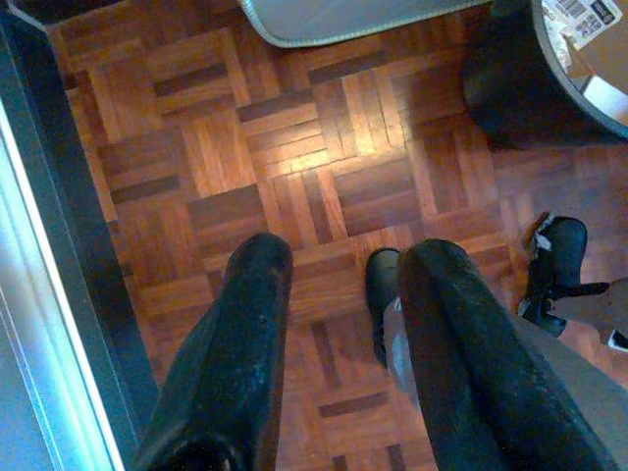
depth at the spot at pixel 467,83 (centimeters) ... 58.3
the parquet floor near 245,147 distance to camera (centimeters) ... 63.6
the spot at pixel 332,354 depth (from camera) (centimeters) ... 66.7
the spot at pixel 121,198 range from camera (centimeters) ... 65.9
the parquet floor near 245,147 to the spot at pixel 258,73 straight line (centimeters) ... 11.6
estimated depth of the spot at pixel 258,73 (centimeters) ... 62.1
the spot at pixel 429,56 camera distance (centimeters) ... 60.8
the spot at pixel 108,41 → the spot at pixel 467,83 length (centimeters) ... 55.8
